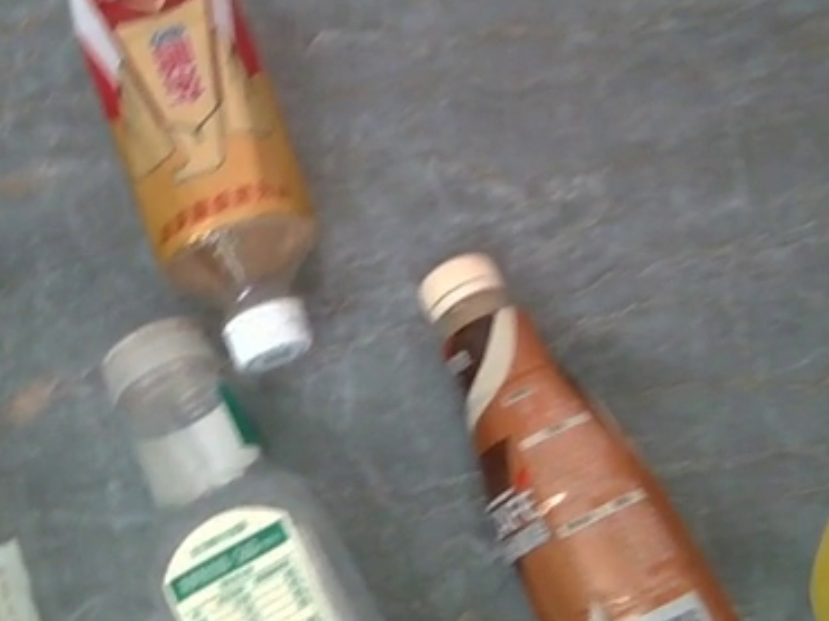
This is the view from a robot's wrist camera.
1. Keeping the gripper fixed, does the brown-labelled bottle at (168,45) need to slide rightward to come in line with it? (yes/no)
yes
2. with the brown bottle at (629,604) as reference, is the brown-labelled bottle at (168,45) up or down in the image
up
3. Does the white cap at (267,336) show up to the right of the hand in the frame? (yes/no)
no
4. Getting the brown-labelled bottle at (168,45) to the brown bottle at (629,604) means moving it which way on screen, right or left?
right
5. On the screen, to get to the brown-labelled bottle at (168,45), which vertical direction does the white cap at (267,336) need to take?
up
